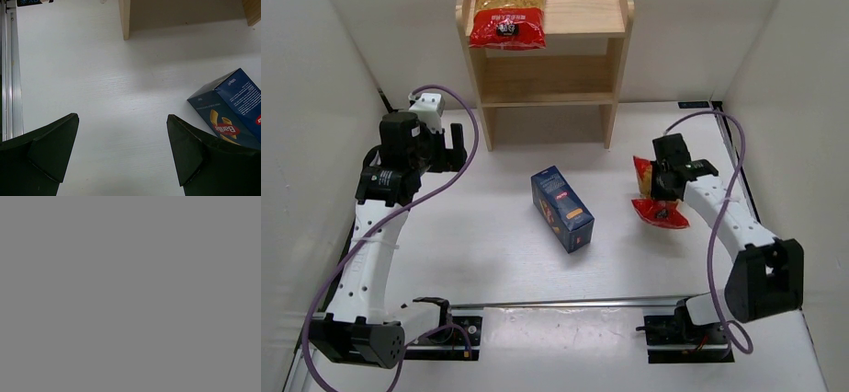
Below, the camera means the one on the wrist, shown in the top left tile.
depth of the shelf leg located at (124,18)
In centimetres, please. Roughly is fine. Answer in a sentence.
The depth of the shelf leg located at (124,18) is 37 cm.
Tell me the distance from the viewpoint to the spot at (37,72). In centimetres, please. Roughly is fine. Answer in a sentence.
Relative to the camera, the spot at (37,72) sits at a depth of 45 cm.
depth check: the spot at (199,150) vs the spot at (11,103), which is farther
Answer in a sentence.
Of the spot at (199,150) and the spot at (11,103), the one farther from the camera is the spot at (11,103).
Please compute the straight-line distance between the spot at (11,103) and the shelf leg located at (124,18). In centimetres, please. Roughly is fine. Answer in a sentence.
Measured in 3D, the distance from the spot at (11,103) to the shelf leg located at (124,18) is 39 cm.
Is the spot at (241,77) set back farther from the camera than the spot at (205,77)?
no
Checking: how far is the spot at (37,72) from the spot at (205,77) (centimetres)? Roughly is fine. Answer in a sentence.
The vector from the spot at (37,72) to the spot at (205,77) has a length of 48 cm.
